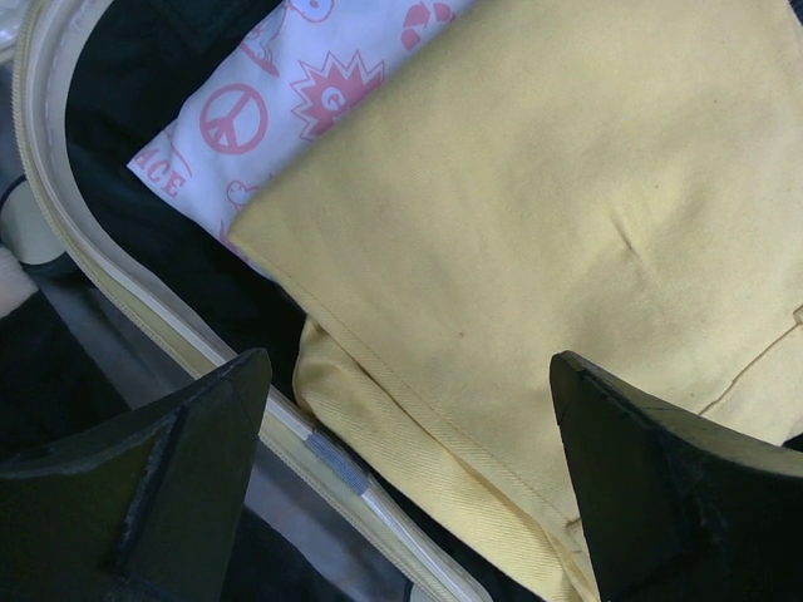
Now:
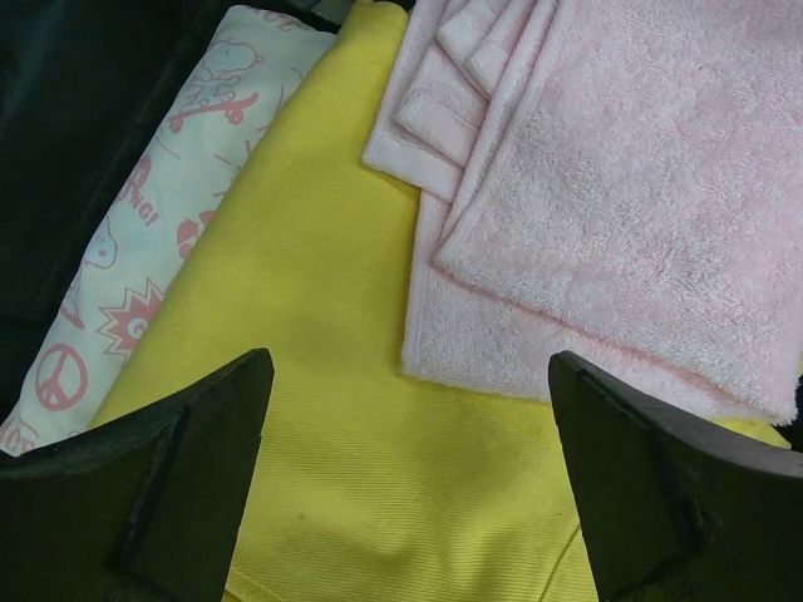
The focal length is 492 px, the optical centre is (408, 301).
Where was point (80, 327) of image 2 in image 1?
[273, 74]
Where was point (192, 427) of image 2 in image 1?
on the gripper
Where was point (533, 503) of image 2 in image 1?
[677, 377]
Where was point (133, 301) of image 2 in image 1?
[332, 69]
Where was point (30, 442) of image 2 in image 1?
[182, 178]
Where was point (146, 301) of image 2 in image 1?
[345, 74]
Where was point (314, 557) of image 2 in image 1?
[467, 373]
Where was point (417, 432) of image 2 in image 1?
[590, 287]
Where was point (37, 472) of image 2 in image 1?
on the gripper
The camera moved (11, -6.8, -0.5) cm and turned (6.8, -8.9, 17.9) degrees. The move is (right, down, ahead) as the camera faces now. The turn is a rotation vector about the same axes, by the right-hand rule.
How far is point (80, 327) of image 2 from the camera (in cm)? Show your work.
Same point in image 1: (273, 74)
Lens distortion: small
With the camera's turn undone = (273, 74) rotated by (-6.8, 8.9, -17.9) degrees = (306, 184)
Disparity in x = 306 − 80 = 226 px
Pixels from centre = 306 − 408 = -102 px
Depth = (focal length × move right − pixels from centre × move ahead) / disparity = (492 × 11 − (-102) × (-0.5)) / 226 = (5412 − 51) / 226 = 5361 / 226 = 23.7 cm
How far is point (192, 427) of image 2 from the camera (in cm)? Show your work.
Same point in image 1: it moves with the camera, so can't triangulate
Estimated depth ≈ 9.7 cm
